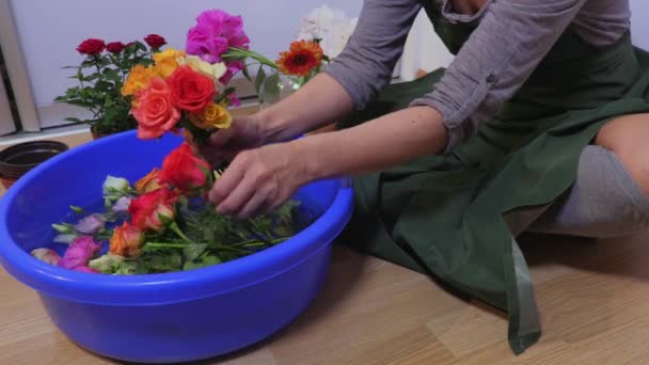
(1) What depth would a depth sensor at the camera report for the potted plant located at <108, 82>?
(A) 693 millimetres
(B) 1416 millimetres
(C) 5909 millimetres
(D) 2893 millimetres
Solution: (B) 1416 millimetres
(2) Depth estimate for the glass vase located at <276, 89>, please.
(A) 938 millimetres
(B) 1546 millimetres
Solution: (B) 1546 millimetres
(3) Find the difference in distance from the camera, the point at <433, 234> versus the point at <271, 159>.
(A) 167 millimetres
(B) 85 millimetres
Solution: (A) 167 millimetres
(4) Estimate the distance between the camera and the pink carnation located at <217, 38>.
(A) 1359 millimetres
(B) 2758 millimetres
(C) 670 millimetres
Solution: (A) 1359 millimetres
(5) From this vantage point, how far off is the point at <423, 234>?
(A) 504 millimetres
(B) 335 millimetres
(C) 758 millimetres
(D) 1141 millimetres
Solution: (D) 1141 millimetres
